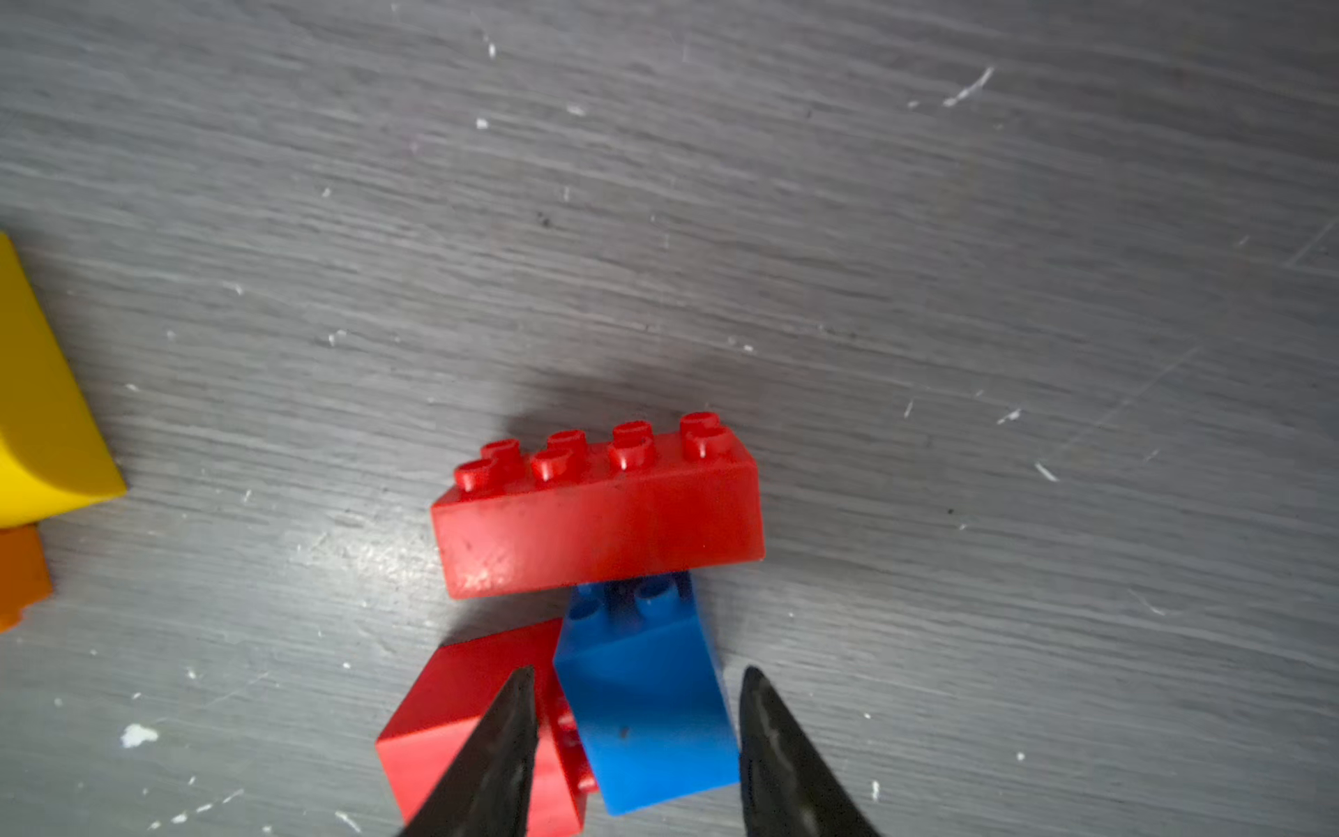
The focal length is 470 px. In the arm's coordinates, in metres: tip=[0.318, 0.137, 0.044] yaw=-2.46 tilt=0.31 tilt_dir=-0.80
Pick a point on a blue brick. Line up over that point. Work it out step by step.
Blue brick: at (634, 660)
Going straight down, the gripper lands at: (649, 689)
Error right in the image ≈ -0.004 m
Error up in the image ≈ 0.007 m
Image right, in the arm's axes = (cos(yaw), sin(yaw)) = (cos(-2.46), sin(-2.46)) = (-0.777, -0.630)
Image up, in the arm's axes = (-sin(yaw), cos(yaw)) = (0.630, -0.777)
Move = error right × image right + error up × image up = -0.004 × (-0.777, -0.630) + 0.007 × (0.630, -0.777) = (0.008, -0.003) m
Target = tip + move = (0.318, 0.137) + (0.008, -0.003) = (0.326, 0.134) m
Distance to move = √(0.008² + (-0.003)²) = 0.009 m
Lined up before the move (within 0.02 m)? 0.009 < 0.02, so yes
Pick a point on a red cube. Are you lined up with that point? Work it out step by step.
Red cube: at (644, 503)
Going straight down, the gripper lands at: (649, 689)
Error right in the image ≈ -0.002 m
Error up in the image ≈ 0.036 m
Image right, in the arm's axes = (cos(yaw), sin(yaw)) = (cos(-2.46), sin(-2.46)) = (-0.777, -0.630)
Image up, in the arm's axes = (-sin(yaw), cos(yaw)) = (0.630, -0.777)
Move = error right × image right + error up × image up = -0.002 × (-0.777, -0.630) + 0.036 × (0.630, -0.777) = (0.024, -0.027) m
Target = tip + move = (0.318, 0.137) + (0.024, -0.027) = (0.342, 0.110) m
Distance to move = √(0.024² + (-0.027)²) = 0.036 m
Lined up (within 0.02 m)? 0.036 ≥ 0.02, so no
